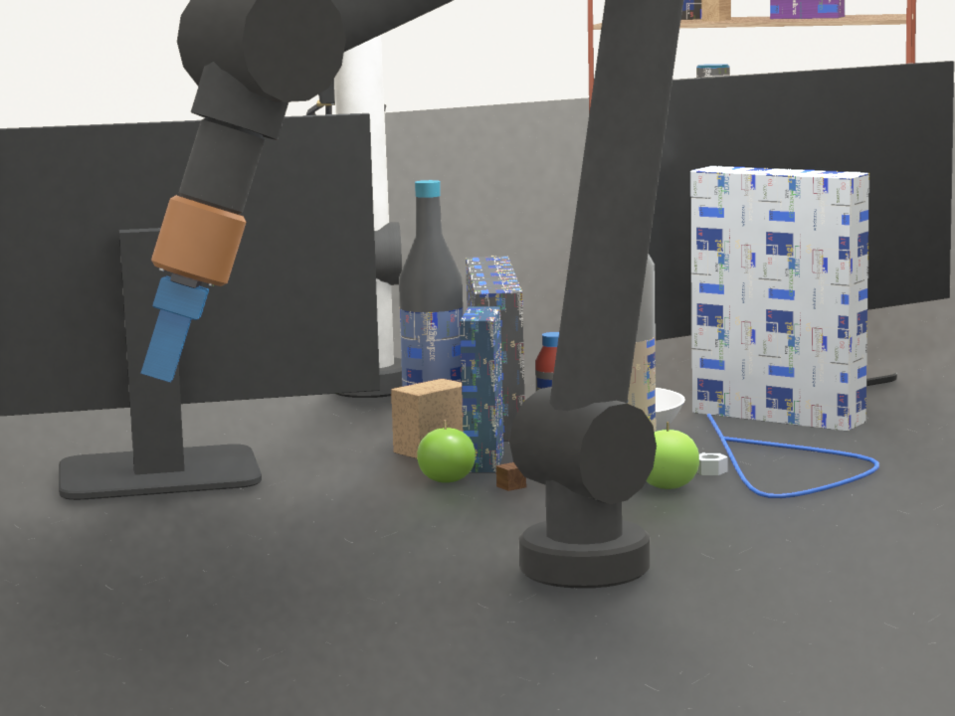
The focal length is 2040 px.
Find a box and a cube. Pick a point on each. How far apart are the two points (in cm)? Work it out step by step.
Box: pixel (424, 413), depth: about 232.4 cm
Cube: pixel (509, 477), depth: about 218.3 cm
Difference across the image: about 11.6 cm
Depth difference = 232.4 - 218.3 = 14.1 cm
Straight-line distance = sqrt(difference across the image^2 + depth difference^2) = sqrt(11.6^2 + 14.1^2) = 18.3 cm
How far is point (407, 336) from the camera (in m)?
2.432
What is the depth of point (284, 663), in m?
1.673
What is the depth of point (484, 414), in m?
2.248
